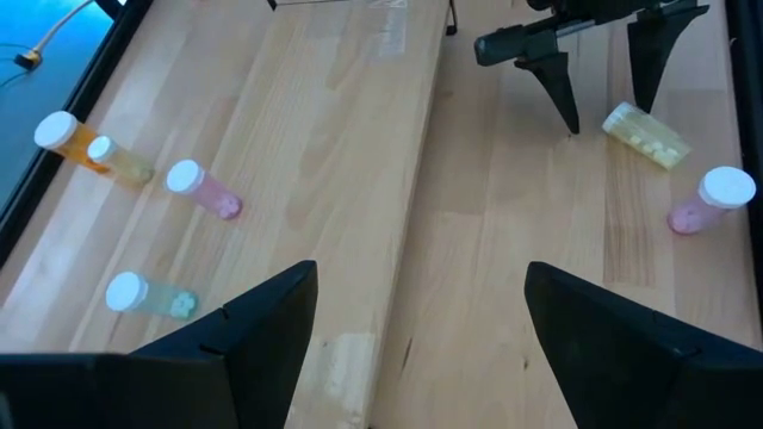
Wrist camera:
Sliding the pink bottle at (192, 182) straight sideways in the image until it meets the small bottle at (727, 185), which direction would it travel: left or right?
Right.

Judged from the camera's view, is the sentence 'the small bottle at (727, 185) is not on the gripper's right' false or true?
False.

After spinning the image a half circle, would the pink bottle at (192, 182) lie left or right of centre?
Right.

